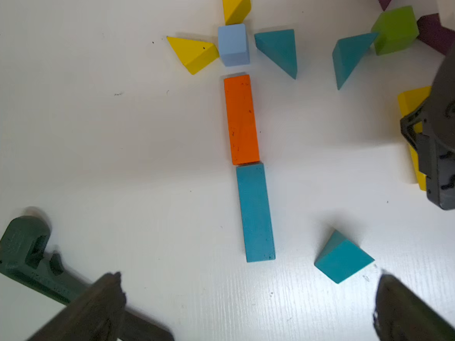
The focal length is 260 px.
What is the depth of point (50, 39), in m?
0.330
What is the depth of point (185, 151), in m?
0.292
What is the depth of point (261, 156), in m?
0.281
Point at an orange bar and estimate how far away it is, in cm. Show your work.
Position in the image: (237, 87)
Opposite edges: (236, 76), (246, 163)
Size in pixels = √((246 - 236)² + (163 - 76)²) = 88 px
True size ≈ 8.9 cm
Distance = focal length × true size / size in pixels = 260 × 8.9 / 88 = 26.3 cm
